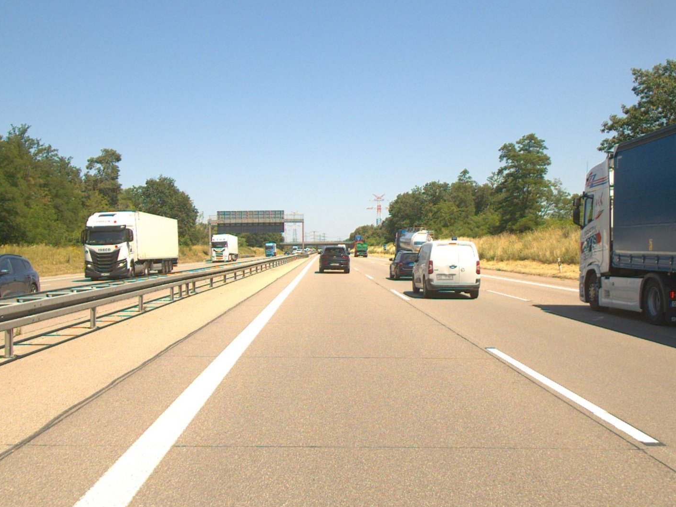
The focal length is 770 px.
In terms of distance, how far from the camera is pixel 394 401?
25.9 ft

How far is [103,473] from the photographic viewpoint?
5271 millimetres

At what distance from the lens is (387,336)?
44.6ft

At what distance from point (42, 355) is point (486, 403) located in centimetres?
658

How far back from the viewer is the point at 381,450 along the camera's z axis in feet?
19.8

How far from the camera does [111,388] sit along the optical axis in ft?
27.6

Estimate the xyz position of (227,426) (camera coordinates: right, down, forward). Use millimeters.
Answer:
(-954, 1431, 6693)

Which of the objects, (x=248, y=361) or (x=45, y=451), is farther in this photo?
(x=248, y=361)

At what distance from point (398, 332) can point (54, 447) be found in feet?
29.5

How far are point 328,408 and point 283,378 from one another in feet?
5.98

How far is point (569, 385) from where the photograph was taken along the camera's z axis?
8861 mm

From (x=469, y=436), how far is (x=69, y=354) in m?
6.91

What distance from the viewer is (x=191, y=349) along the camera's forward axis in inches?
464

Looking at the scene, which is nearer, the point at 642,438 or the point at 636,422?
the point at 642,438

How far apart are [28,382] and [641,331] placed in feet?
36.2

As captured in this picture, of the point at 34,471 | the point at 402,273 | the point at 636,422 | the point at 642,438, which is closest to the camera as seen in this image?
the point at 34,471

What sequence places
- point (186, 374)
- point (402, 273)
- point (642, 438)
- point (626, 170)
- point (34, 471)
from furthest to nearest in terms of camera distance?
point (402, 273) → point (626, 170) → point (186, 374) → point (642, 438) → point (34, 471)

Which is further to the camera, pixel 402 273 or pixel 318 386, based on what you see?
pixel 402 273

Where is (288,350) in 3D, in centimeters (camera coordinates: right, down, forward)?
(-75, 140, 1168)

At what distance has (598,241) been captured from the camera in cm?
2014

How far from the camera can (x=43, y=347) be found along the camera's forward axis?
11.9 meters

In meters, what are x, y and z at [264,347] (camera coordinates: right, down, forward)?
(-1.16, 1.40, 12.04)

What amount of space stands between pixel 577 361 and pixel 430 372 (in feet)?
7.75
